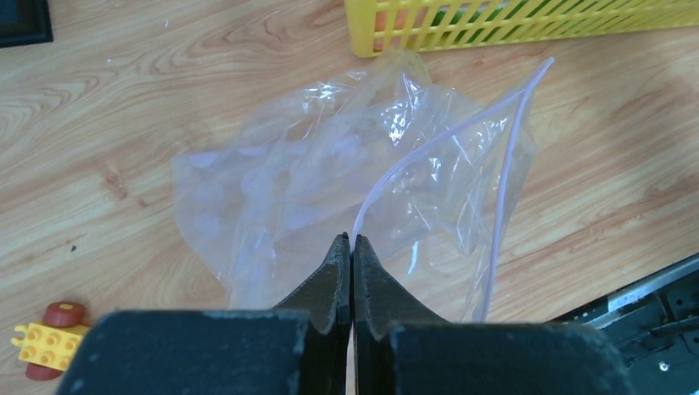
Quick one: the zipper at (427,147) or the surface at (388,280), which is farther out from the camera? zipper at (427,147)
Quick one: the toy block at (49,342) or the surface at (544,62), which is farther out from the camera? surface at (544,62)
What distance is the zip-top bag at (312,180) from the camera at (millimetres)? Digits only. 346
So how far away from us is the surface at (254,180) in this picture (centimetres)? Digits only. 34.7
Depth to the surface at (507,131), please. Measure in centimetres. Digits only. 35.6
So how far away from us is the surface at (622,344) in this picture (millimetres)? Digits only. 354
